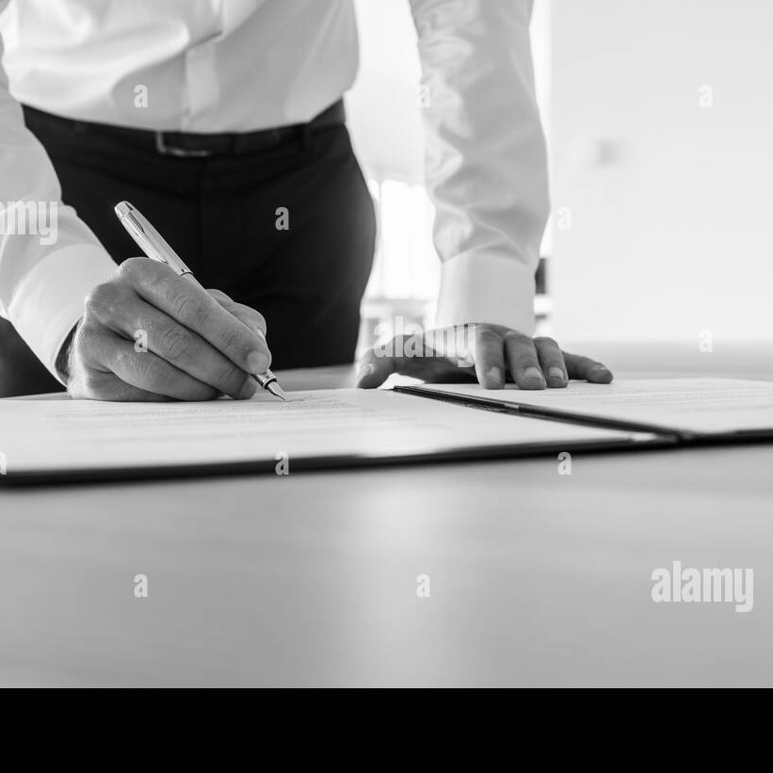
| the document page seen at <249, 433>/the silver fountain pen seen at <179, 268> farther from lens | The silver fountain pen. |
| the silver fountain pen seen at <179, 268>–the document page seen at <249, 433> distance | 17 cm. |
